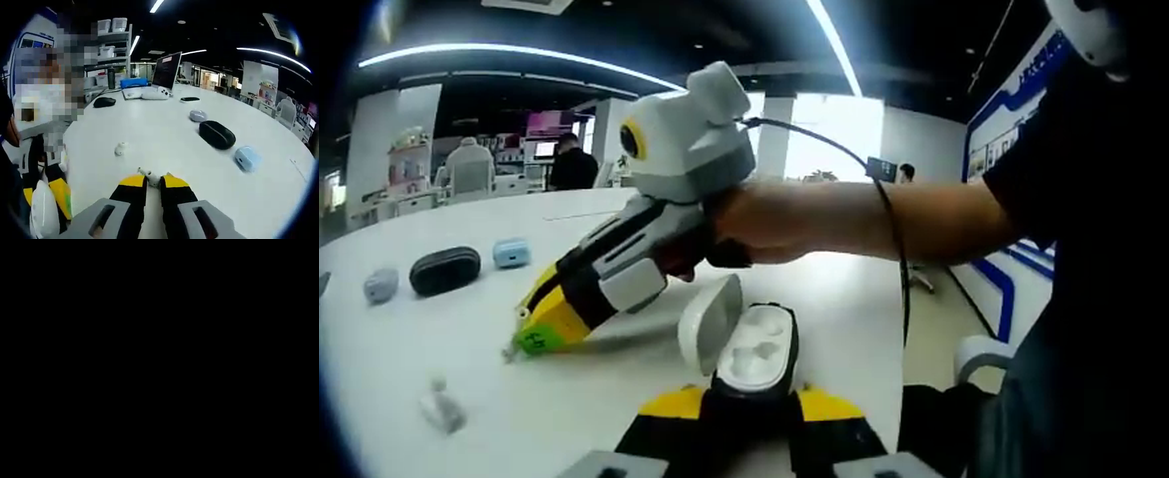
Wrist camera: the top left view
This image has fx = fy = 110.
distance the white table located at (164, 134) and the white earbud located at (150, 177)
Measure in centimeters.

approx 11.8 cm

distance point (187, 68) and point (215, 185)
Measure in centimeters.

approx 643.1 cm

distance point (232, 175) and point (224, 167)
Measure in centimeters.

approx 2.0 cm

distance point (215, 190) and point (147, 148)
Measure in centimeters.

approx 12.6 cm

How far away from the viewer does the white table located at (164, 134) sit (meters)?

0.218 m.

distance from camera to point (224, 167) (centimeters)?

Depth: 13.1 cm.

